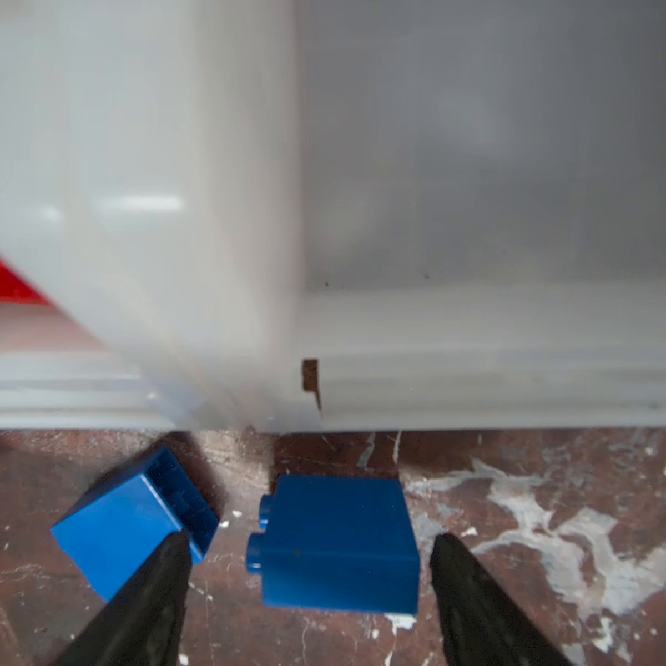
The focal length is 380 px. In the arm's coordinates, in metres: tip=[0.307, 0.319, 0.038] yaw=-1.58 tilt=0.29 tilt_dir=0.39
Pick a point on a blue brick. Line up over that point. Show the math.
Blue brick: at (340, 554)
Going straight down, the gripper lands at: (301, 549)
Gap right in the image ≈ 0.010 m
Gap up in the image ≈ 0.002 m
Image right, in the arm's axes = (cos(yaw), sin(yaw)) = (cos(-1.58), sin(-1.58)) = (-0.009, -1.000)
Image up, in the arm's axes = (-sin(yaw), cos(yaw)) = (1.000, -0.009)
Move = gap right · image right + gap up · image up = 0.010 · (-0.009, -1.000) + 0.002 · (1.000, -0.009) = (0.002, -0.010) m
New position = tip + move = (0.307, 0.319) + (0.002, -0.010) = (0.309, 0.309) m
Length of the move = √(0.002² + (-0.010)²) = 0.010 m
Lined up before the move (within 0.02 m)? 0.010 < 0.02, so yes
